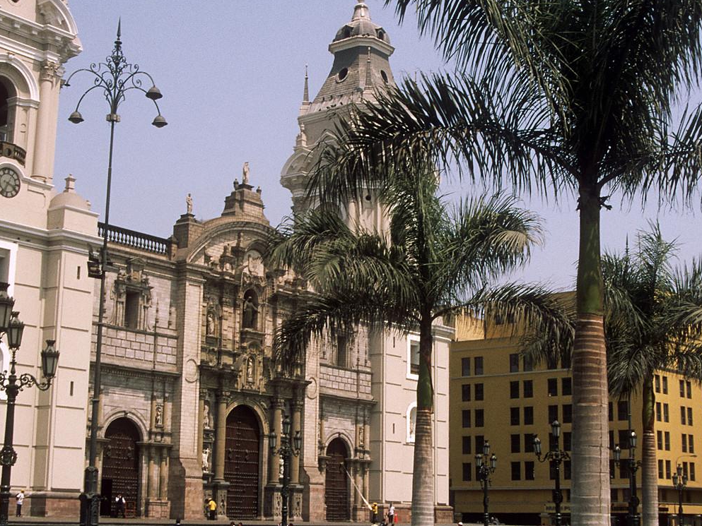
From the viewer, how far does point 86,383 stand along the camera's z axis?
143 ft

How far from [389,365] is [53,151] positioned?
23254 millimetres

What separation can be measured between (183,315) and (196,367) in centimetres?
233

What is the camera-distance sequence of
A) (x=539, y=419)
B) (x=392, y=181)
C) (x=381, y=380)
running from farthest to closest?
(x=539, y=419), (x=381, y=380), (x=392, y=181)

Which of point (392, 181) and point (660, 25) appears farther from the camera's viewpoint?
point (392, 181)

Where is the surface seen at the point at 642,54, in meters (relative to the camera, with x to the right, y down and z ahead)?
(3.71, -2.66, 14.37)

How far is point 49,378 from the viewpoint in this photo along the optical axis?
92.8ft

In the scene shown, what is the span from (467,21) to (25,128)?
32.9 metres

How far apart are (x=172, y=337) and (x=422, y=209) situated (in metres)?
27.2

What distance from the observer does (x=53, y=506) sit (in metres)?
41.4

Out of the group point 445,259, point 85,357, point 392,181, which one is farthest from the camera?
point 85,357

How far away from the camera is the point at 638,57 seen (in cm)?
1440

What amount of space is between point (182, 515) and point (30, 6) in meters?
21.5

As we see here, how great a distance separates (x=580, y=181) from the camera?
14.8 metres

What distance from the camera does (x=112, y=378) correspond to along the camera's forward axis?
45.7 metres

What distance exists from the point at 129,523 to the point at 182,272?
12.8 meters

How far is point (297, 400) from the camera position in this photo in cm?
5356

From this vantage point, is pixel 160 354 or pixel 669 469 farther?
pixel 669 469

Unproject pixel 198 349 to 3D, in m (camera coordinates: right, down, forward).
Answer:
(-6.68, 3.79, 49.05)

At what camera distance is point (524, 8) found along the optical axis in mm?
14332

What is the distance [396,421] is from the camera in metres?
60.2

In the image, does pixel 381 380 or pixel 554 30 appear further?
pixel 381 380

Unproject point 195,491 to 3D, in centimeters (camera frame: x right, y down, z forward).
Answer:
(-651, 956, 4715)
